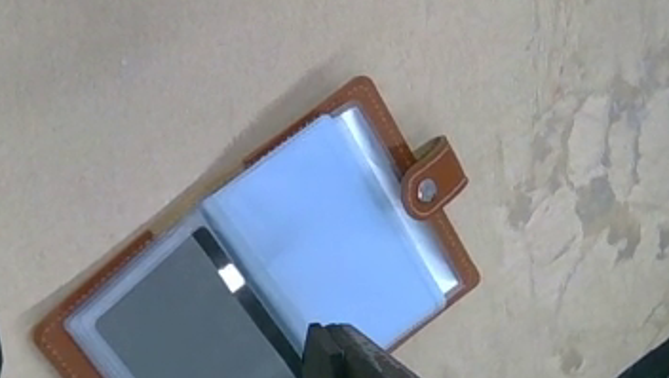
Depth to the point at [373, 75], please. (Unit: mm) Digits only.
340
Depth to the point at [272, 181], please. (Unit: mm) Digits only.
305
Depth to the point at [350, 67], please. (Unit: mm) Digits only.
335
